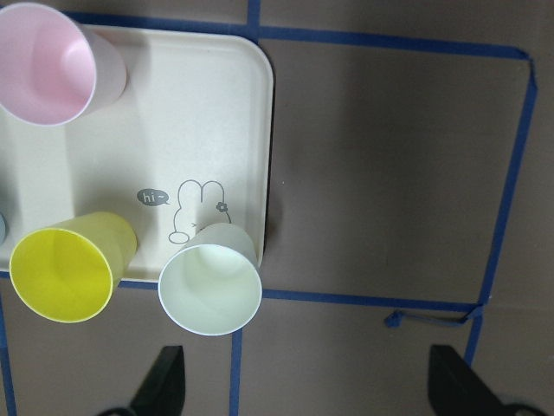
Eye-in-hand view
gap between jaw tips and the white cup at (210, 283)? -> Distance is 0.221 metres.
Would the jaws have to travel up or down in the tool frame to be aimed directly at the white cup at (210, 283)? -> You'd move down.
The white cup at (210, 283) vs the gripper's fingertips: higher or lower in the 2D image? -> In the 2D image, the white cup at (210, 283) appears higher than the gripper's fingertips.
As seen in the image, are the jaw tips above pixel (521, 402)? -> Yes.
